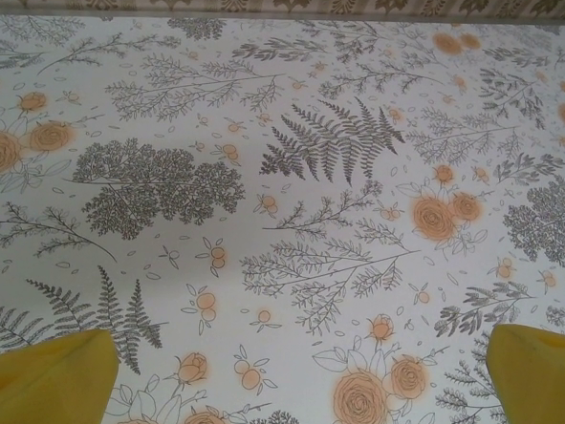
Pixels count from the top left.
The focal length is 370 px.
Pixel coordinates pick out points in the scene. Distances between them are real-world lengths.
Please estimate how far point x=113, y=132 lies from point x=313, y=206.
0.179 metres.
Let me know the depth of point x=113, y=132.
0.314 metres.
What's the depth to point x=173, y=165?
0.310 metres.
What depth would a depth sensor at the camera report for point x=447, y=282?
0.312 metres.
